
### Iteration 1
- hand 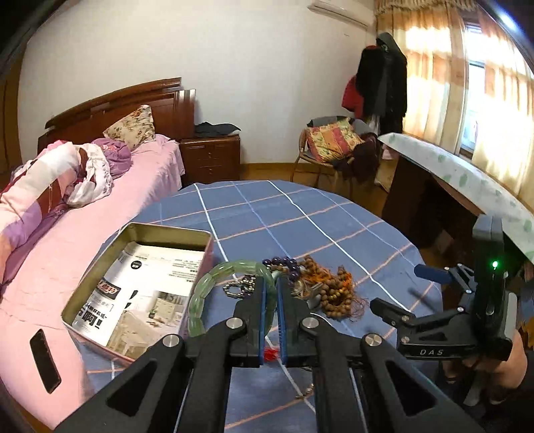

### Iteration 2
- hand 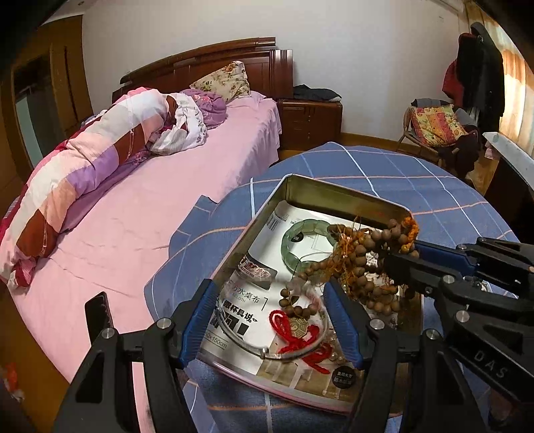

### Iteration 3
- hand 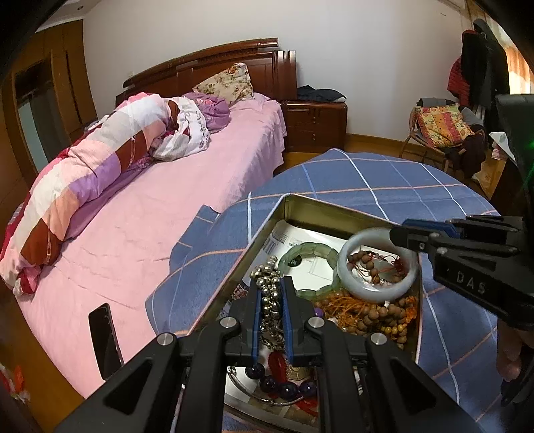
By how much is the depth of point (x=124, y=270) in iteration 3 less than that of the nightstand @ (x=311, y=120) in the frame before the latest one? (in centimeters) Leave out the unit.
108.8
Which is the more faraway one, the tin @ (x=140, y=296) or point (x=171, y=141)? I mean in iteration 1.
point (x=171, y=141)
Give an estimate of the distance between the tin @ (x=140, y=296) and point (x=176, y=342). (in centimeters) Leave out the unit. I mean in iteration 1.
20.6
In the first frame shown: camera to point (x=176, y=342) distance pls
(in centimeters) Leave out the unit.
6.3
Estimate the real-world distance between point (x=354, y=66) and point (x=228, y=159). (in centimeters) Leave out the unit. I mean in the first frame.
188.1
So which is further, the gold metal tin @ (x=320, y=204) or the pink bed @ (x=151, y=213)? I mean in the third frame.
pink bed
